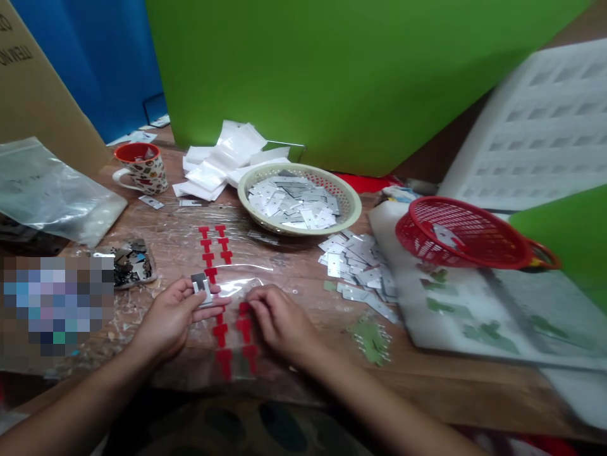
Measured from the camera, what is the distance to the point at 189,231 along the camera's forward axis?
348 mm

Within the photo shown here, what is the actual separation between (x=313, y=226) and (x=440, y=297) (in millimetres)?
223

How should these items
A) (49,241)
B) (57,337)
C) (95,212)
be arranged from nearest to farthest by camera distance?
1. (57,337)
2. (49,241)
3. (95,212)

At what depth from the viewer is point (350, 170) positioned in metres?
0.62

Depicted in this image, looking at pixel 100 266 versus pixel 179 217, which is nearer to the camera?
pixel 100 266

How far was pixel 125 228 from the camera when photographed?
0.988ft

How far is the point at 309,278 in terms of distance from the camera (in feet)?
1.26

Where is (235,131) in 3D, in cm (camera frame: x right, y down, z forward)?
(-15.2, -30.1, 44.1)

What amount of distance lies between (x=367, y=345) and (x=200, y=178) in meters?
0.50

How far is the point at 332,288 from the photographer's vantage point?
389 millimetres

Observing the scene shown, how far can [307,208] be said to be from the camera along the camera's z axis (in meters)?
0.41

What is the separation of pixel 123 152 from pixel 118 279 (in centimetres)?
29.5

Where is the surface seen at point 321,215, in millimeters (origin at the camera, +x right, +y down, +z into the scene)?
(31, -32, 417)

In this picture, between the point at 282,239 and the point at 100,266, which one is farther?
the point at 282,239

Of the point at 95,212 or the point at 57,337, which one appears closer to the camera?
the point at 57,337

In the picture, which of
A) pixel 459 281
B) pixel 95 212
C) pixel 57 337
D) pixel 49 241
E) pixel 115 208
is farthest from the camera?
pixel 459 281

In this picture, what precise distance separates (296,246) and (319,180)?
20.5 centimetres

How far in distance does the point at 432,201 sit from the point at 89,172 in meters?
0.72

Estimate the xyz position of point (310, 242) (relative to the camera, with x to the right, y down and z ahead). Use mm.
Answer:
(10, 39, 433)

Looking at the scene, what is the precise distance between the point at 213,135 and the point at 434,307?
1.974 ft

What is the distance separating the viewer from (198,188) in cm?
39.2

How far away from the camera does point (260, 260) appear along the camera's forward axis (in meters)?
0.37

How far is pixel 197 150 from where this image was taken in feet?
1.40
